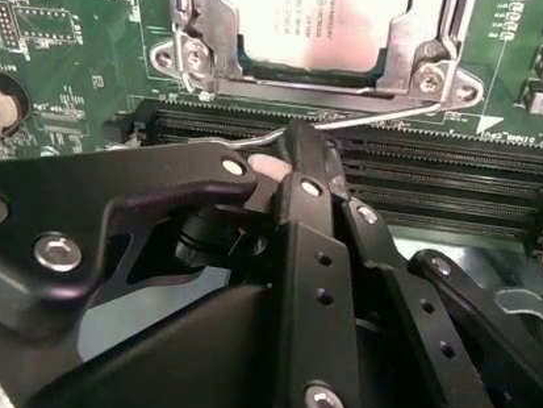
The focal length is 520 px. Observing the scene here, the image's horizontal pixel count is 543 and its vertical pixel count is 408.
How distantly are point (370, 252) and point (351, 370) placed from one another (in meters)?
0.044

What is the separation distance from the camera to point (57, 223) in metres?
0.075

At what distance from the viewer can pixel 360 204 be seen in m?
0.131

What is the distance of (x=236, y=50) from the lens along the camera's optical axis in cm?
15.3

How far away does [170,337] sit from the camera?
72 mm

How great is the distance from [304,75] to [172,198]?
0.260 feet

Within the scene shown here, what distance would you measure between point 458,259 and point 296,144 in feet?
0.296

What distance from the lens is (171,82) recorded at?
173mm

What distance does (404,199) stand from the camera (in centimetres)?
18.5

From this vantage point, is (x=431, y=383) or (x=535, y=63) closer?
(x=431, y=383)

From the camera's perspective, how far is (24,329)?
6.8 cm

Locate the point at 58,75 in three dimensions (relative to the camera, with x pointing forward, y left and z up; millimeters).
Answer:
(180, 75, 45)

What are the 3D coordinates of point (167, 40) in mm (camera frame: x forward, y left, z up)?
(163, 33, 52)

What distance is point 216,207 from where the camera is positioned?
10.6cm

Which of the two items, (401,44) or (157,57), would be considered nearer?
(401,44)

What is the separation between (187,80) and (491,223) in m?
0.116

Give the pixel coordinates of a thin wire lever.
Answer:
(377, 119)

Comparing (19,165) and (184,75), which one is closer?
(19,165)
